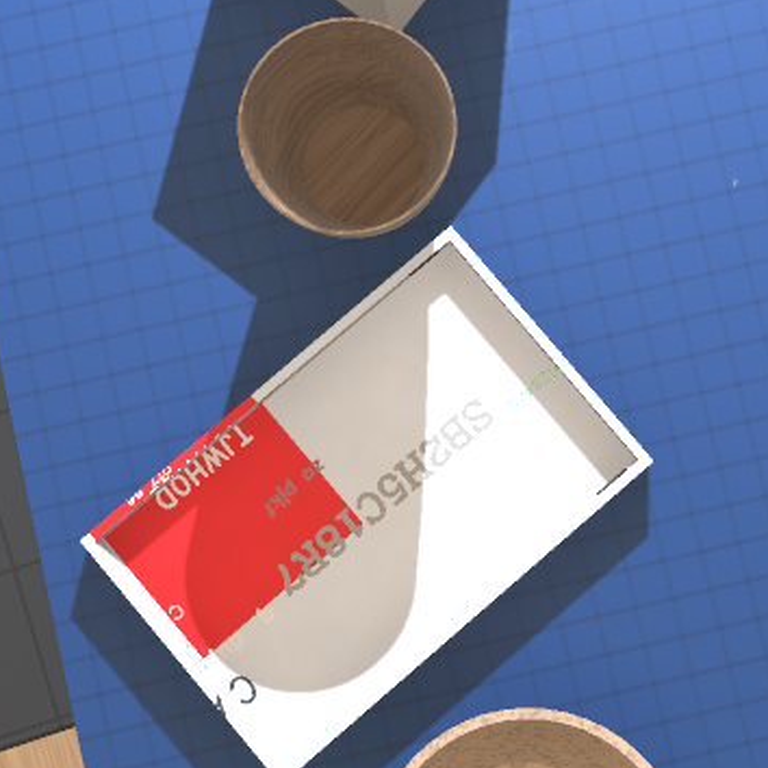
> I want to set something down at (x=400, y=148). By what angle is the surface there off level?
0°
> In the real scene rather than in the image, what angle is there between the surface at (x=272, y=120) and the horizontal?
81°
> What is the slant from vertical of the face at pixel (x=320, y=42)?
5°
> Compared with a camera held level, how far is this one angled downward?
87°
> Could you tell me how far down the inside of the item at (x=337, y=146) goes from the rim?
8cm
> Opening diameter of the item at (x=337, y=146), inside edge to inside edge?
7cm
